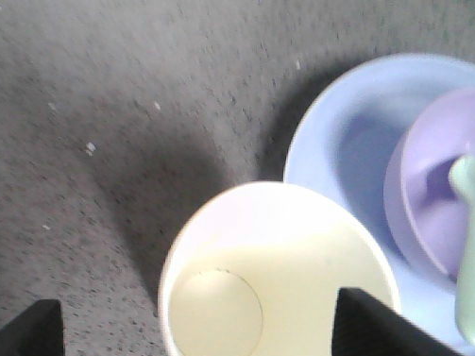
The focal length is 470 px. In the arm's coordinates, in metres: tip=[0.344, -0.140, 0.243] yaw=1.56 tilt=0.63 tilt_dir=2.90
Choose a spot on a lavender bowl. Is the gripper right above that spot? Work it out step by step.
Lavender bowl: at (466, 122)
Spot straight below the gripper: (171, 321)
Gap right in the picture ≈ 0.200 m
Gap up in the picture ≈ 0.125 m
Picture right, in the arm's axes = (cos(yaw), sin(yaw)) = (cos(1.56), sin(1.56)) = (0.011, 1.000)
Picture up, in the arm's axes = (-sin(yaw), cos(yaw)) = (-1.000, 0.011)
Move = gap right × picture right + gap up × picture up = 0.200 × (0.011, 1.000) + 0.125 × (-1.000, 0.011) = (-0.123, 0.201) m
Target = tip + move = (0.344, -0.140) + (-0.123, 0.201) = (0.221, 0.061) m
Length of the move = √((-0.123)² + 0.201²) = 0.236 m
Lined up (within 0.02 m)? 0.236 ≥ 0.02, so no
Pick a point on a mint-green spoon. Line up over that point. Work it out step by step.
Mint-green spoon: at (467, 177)
Spot straight below the gripper: (171, 321)
Gap right in the picture ≈ 0.213 m
Gap up in the picture ≈ 0.094 m
Picture right, in the arm's axes = (cos(yaw), sin(yaw)) = (cos(1.56), sin(1.56)) = (0.011, 1.000)
Picture up, in the arm's axes = (-sin(yaw), cos(yaw)) = (-1.000, 0.011)
Move = gap right × picture right + gap up × picture up = 0.213 × (0.011, 1.000) + 0.094 × (-1.000, 0.011) = (-0.092, 0.214) m
Target = tip + move = (0.344, -0.140) + (-0.092, 0.214) = (0.252, 0.074) m
Length of the move = √((-0.092)² + 0.214²) = 0.233 m
Lined up before the move (within 0.02 m)? 0.233 ≥ 0.02, so no
